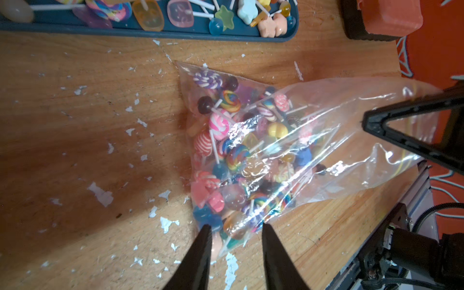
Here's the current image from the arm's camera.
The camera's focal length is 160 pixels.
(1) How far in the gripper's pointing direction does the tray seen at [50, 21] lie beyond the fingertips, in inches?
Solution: 2.7
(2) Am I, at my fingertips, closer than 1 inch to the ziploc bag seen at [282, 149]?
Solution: No
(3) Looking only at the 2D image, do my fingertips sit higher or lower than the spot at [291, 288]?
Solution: Higher
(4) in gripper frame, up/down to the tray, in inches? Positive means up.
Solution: 4.2
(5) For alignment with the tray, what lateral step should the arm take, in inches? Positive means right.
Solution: -4.9
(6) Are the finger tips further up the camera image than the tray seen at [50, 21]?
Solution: No
